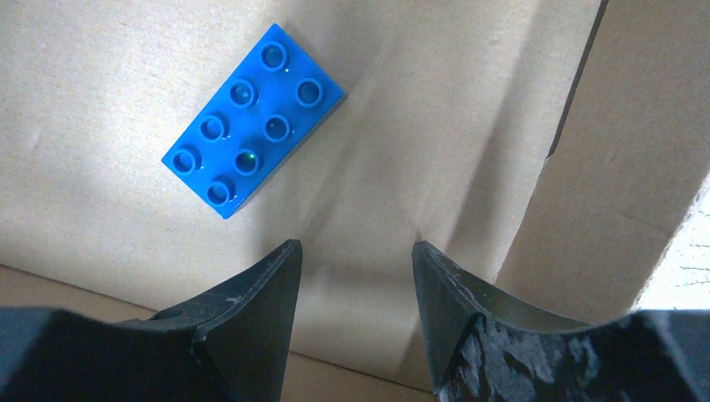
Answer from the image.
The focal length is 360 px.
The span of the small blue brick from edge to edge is 3.2 centimeters.
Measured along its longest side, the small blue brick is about 6.3 centimeters.
